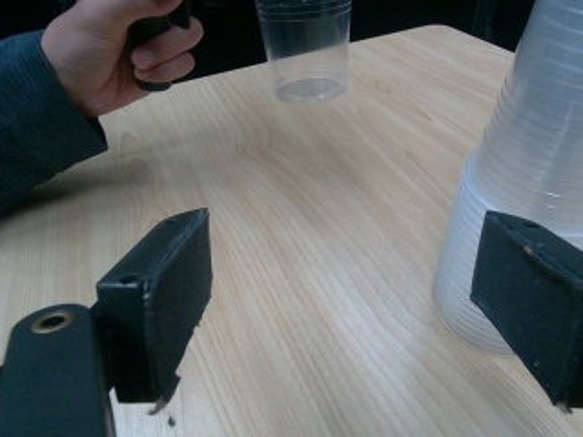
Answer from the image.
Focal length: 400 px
Is the surface at (328, 33) more in the foreground than the surface at (438, 101)? Return a boolean.
Answer:
True
Give me the range from the camera to the surface at (8, 75). Round it.
Answer:
26 centimeters.
Does the surface at (33, 304) lie farther from the camera than the surface at (126, 310)? Return a boolean.
Answer:
True
Which is nearest the camera out of the surface at (399, 157) and the surface at (175, 113)?
Answer:
The surface at (399, 157).
Measure the surface at (33, 304) to the surface at (328, 33), straight line. Round it.
Answer:
25 centimeters.
